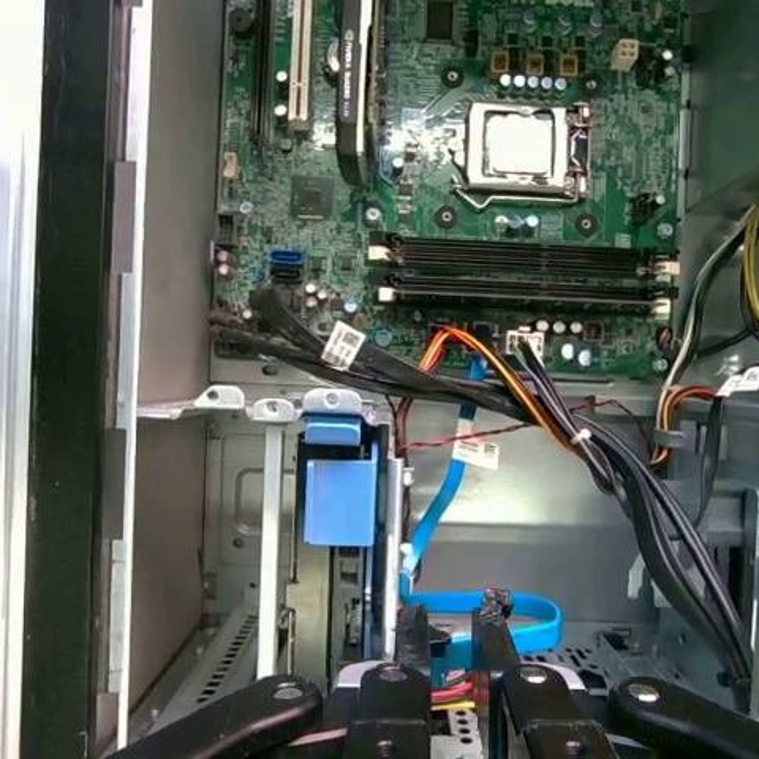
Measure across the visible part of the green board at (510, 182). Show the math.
Physical size ≈ 23.9 cm
Endpoints: (222, 170), (675, 190)
Size in the image = √((675 − 222)² + (190 − 170)²) = 453 px
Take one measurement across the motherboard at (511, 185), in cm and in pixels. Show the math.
Physical size ≈ 24.2 cm
Endpoints: (220, 179), (677, 189)
Size in the image = √((677 − 220)² + (189 − 179)²) = 457 px
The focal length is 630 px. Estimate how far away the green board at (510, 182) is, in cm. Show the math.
Distance from the camera = focal length × physical size / size in the image = 630 × 23.9 / 453 = 33.2 cm
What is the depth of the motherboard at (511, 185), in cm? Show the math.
Distance from the camera = focal length × physical size / size in the image = 630 × 24.2 / 457 = 33.4 cm
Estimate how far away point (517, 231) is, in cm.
33.1
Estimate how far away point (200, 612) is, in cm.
31.7
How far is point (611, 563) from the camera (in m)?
0.354
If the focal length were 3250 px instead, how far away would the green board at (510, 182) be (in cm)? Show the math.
Distance from the camera = focal length × physical size / size in the image = 3250 × 23.9 / 453 = 171.5 cm
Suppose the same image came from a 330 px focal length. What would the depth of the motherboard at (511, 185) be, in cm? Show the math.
Distance from the camera = focal length × physical size / size in the image = 330 × 24.2 / 457 = 17.5 cm
